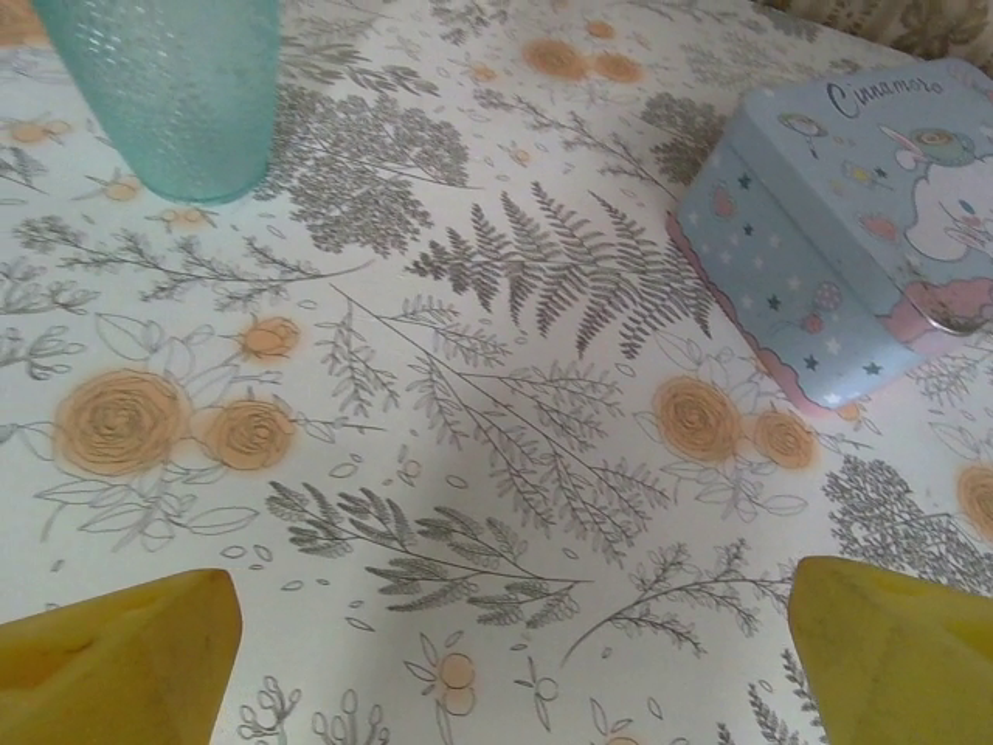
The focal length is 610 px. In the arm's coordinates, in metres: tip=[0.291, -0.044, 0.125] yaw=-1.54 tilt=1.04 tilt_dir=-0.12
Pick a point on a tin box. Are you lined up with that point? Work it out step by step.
Tin box: at (832, 224)
Where the gripper would land if it went straight down: (423, 676)
Gap right in the image ≈ 0.135 m
Gap up in the image ≈ 0.147 m
Image right, in the arm's axes = (cos(yaw), sin(yaw)) = (cos(-1.54), sin(-1.54)) = (0.031, -1.000)
Image up, in the arm's axes = (-sin(yaw), cos(yaw)) = (1.000, 0.031)
Move = gap right · image right + gap up · image up = 0.135 · (0.031, -1.000) + 0.147 · (1.000, 0.031) = (0.151, -0.130) m
Goal = tip + move = (0.291, -0.044) + (0.151, -0.130) = (0.442, -0.174) m
Length of the move = √(0.151² + (-0.130)²) = 0.199 m
Lined up (within 0.02 m)? 0.199 ≥ 0.02, so no
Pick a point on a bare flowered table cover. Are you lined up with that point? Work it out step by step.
Bare flowered table cover: at (425, 387)
Where the gripper would land if it went straight down: (423, 676)
Gap right in the image ≈ -0.006 m
Gap up in the image ≈ 0.100 m
Image right, in the arm's axes = (cos(yaw), sin(yaw)) = (cos(-1.54), sin(-1.54)) = (0.031, -1.000)
Image up, in the arm's axes = (-sin(yaw), cos(yaw)) = (1.000, 0.031)
Move = gap right · image right + gap up · image up = -0.006 · (0.031, -1.000) + 0.100 · (1.000, 0.031) = (0.100, 0.009) m
Goal = tip + move = (0.291, -0.044) + (0.100, 0.009) = (0.391, -0.035) m
Length of the move = √(0.100² + 0.009²) = 0.100 m
Lined up (within 0.02 m)? 0.100 ≥ 0.02, so no
